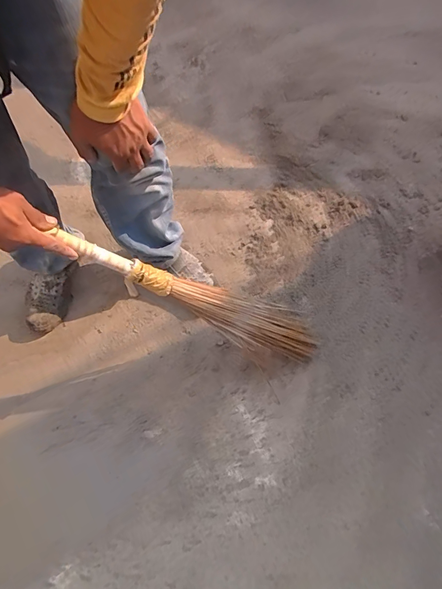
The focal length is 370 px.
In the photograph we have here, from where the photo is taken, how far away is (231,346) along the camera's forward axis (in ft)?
3.044

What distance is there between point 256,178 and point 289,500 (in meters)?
0.855

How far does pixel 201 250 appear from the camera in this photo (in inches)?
40.17

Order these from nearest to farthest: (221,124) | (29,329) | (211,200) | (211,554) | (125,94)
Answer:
(125,94) → (211,554) → (29,329) → (211,200) → (221,124)

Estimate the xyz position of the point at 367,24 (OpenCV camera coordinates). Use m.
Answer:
(0.566, -1.043, 1.425)

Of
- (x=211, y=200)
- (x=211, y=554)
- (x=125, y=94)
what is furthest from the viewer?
(x=211, y=200)

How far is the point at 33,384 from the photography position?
90.5cm

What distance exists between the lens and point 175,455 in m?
0.843

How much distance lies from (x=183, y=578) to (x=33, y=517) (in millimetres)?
354

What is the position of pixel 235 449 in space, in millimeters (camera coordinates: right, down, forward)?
(32, 355, 842)

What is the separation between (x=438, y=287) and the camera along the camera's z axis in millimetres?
973

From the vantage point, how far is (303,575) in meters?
0.754

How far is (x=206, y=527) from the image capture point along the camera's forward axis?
79.7 cm

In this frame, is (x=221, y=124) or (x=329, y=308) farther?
(x=221, y=124)

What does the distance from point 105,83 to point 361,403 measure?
2.680 ft

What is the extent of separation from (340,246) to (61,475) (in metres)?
0.907

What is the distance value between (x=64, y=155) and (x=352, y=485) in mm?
1231

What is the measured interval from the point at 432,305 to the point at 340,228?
1.034 feet

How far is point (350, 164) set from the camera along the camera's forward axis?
1.112 m

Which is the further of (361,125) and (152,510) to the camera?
(361,125)

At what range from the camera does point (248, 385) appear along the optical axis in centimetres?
89.4

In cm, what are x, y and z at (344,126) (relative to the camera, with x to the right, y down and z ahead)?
(39.2, -53.7, 117.3)
